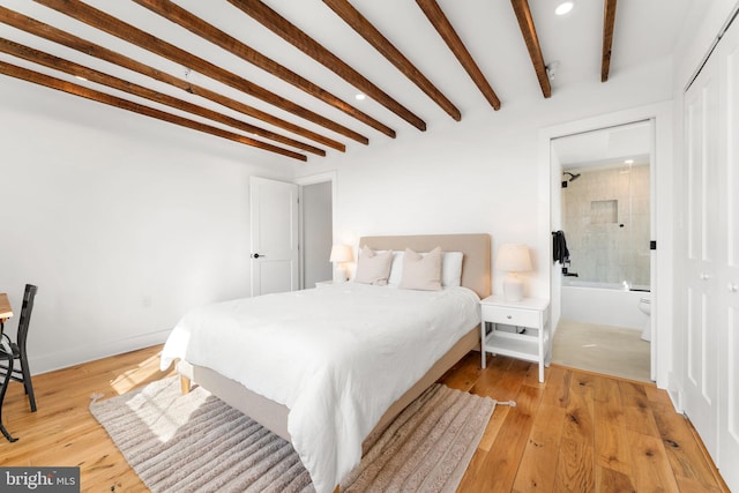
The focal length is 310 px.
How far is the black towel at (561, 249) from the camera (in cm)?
351.2
